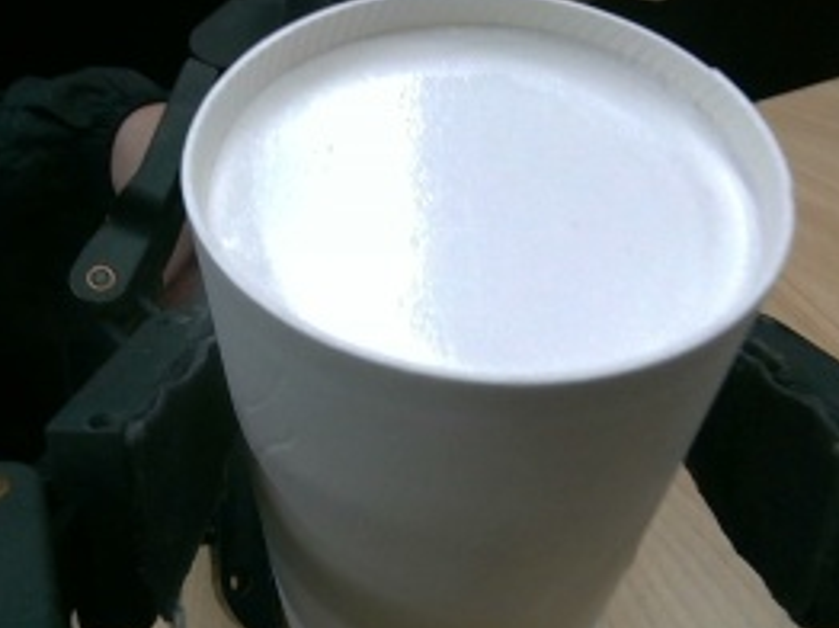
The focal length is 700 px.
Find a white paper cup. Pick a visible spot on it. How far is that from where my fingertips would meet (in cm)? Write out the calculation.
Where the fingertips would meet: pixel (449, 360), depth ~ 11.2 cm
White paper cup: pixel (488, 187), depth ~ 6.6 cm
Forward = object depth - fingertip depth = 6.6 - 11.2 = -4.6 cm
Right of the fingertips ~ 0.0 cm
Down from the fingertips ~ -2.0 cm
Distance = sqrt(forward**2 + right**2 + down**2) = sqrt((-4.6)**2 + 0.0**2 + (-2.0)**2) = 5.0 cm
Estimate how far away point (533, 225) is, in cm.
6.3
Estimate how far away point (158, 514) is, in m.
0.070
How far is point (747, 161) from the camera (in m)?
0.065
